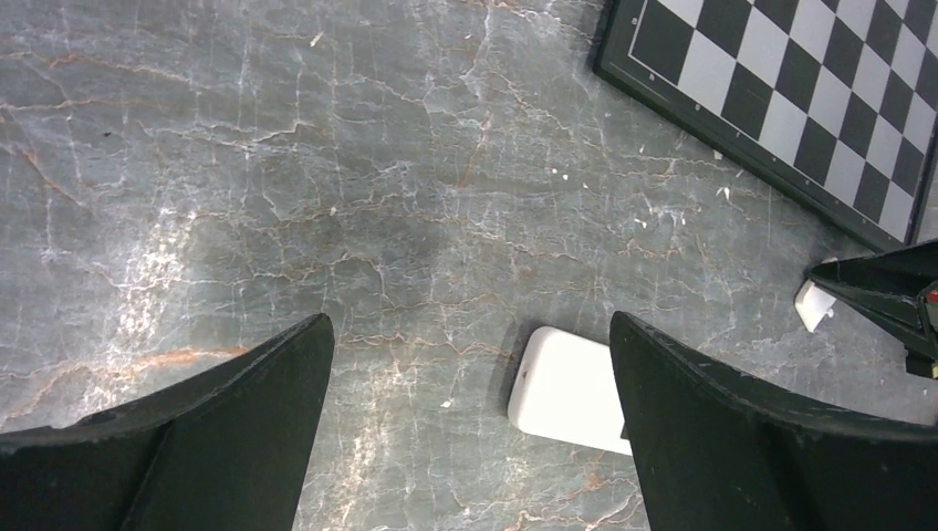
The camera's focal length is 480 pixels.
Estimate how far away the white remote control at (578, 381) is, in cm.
24.5
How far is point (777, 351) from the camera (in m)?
0.336
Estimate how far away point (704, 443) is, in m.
0.089
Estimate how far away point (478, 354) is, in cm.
24.0
